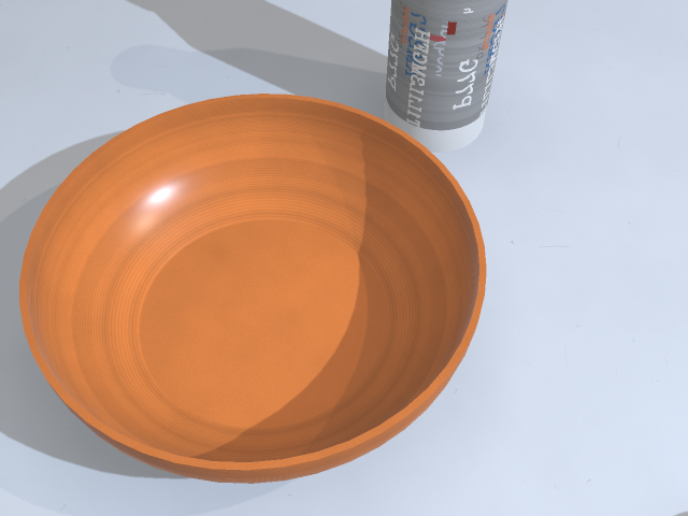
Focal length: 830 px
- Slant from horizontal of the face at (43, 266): 80 deg
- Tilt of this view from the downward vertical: 37 deg
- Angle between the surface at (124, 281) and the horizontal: 30 deg
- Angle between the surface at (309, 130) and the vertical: 18 deg
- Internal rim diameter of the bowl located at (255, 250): 6 in
